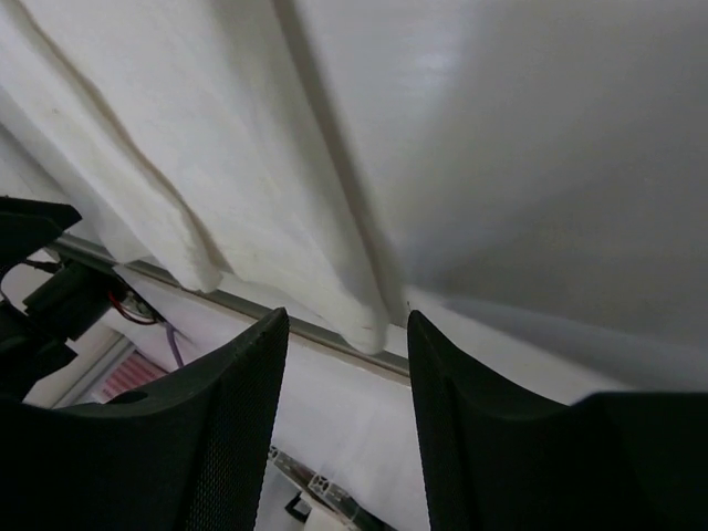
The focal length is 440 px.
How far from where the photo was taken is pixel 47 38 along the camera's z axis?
169 mm

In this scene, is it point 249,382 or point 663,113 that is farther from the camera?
point 249,382

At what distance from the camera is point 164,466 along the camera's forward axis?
0.195 ft

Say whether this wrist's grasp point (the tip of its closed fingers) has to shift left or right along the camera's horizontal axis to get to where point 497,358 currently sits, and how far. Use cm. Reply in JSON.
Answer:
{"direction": "right", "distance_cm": 5.6}

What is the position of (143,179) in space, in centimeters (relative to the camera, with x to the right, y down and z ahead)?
(-10.0, -3.7, 19.5)

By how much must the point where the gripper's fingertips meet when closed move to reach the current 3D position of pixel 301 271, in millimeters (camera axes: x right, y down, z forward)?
(-20, -15, 31)

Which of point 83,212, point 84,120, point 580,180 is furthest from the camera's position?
point 83,212

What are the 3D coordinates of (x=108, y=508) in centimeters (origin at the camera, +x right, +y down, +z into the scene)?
(-3.1, 3.0, 5.3)

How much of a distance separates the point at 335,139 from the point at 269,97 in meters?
0.02

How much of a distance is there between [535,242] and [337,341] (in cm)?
14.6

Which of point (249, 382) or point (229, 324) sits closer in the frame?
point (249, 382)

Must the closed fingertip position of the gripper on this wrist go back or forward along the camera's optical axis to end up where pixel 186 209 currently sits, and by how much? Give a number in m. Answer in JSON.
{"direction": "forward", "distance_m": 0.050}

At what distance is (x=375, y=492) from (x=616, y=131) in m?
0.56

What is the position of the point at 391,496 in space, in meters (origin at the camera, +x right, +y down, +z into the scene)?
(0.032, 0.274, 0.505)

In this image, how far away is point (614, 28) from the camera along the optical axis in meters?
0.07

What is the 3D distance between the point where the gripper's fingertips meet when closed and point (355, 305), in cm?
1.9

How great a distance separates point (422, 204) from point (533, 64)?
0.166 ft

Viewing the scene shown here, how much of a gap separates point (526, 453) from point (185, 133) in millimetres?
153

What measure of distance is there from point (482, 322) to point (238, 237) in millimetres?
110

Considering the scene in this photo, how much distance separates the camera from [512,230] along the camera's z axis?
11.4cm

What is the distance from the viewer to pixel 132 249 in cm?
29.1

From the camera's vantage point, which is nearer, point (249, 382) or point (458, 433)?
point (458, 433)

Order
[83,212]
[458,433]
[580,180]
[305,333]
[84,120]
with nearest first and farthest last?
[458,433], [580,180], [84,120], [305,333], [83,212]

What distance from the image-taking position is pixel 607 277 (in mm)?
108

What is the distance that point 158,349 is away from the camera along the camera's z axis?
0.60 metres

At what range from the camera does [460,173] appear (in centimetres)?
11.0

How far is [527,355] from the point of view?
0.15 m
